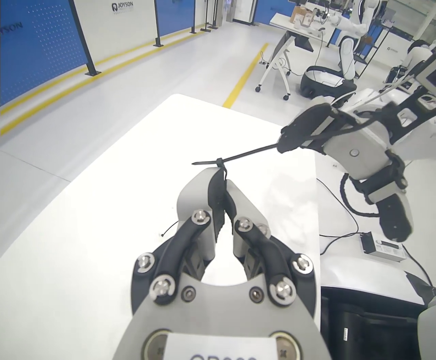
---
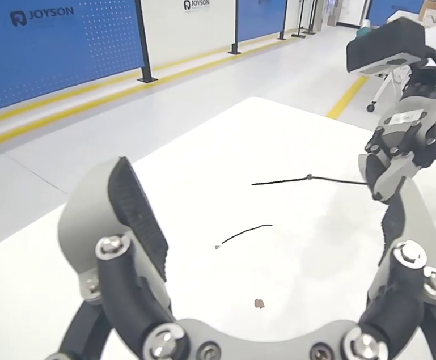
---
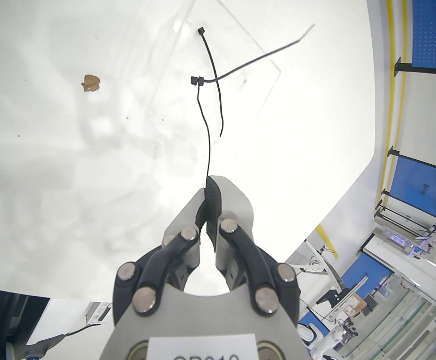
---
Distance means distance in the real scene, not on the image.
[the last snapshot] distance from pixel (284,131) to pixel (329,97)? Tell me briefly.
Around 10.8 cm, point to point.
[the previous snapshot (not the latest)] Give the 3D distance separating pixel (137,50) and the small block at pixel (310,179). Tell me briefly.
Approximately 230.5 cm.
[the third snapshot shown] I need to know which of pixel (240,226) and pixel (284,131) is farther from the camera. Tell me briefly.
That's pixel (284,131).
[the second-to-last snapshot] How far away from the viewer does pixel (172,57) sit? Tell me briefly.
About 268.4 cm from the camera.
